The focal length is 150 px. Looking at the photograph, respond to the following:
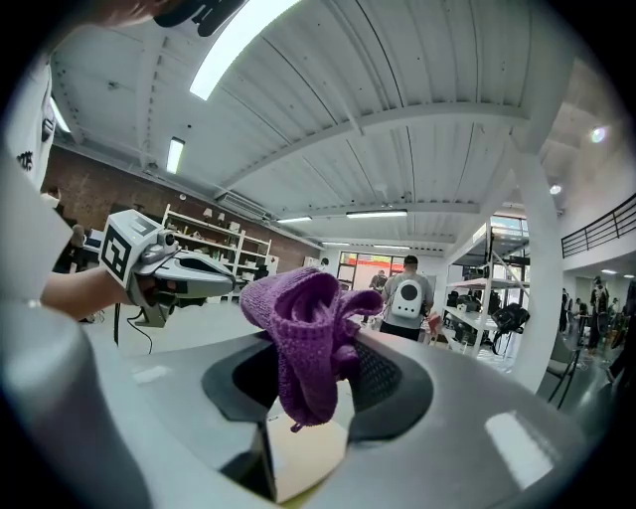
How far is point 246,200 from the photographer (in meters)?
3.611

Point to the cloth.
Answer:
[304, 338]

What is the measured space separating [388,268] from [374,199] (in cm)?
313.7

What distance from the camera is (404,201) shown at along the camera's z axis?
2574mm

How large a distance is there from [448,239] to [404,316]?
3.629m

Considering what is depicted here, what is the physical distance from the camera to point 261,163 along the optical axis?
2.087 m

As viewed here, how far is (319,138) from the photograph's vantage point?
1.453 metres

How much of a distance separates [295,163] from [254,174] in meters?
0.719

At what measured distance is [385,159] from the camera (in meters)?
1.736

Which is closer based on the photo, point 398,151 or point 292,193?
point 398,151

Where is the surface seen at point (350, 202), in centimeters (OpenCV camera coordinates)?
(71.4, -113.2, 315.3)

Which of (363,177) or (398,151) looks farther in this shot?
(363,177)

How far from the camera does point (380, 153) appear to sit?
1.661 metres

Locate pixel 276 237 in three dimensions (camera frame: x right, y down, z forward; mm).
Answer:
(-1515, -611, 5372)

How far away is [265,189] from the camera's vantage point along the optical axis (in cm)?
311.8

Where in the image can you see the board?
(304,463)

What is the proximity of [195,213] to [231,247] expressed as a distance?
4.441 feet

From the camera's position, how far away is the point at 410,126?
3.750 feet

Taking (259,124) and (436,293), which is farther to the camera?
(436,293)
